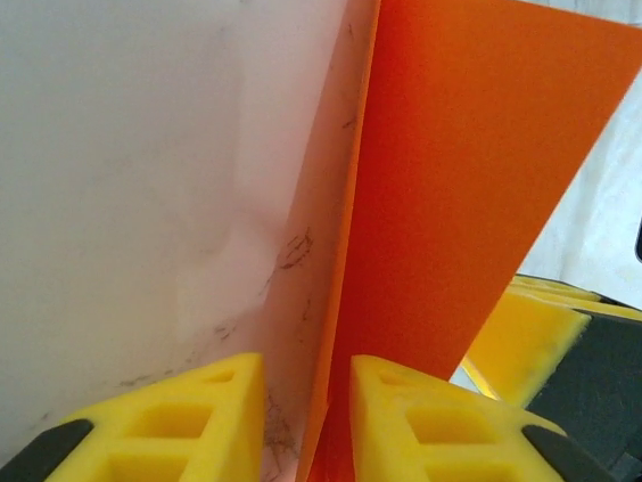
**Question:** Roughly how much farther back than the surface at (73, 312) is the surface at (280, 234) (cm)? A rough figure will do. Return JSON.
**Answer:** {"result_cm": 4}

**Question:** Roughly how much farther back than the surface at (186, 7) is the surface at (260, 337) (cm)? A rough figure will do. Return JSON.
**Answer:** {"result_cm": 4}

**Question:** Roughly how much farther back than the surface at (585, 467) is the surface at (383, 88) (cm)? A rough figure will do. Return JSON.
**Answer:** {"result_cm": 6}

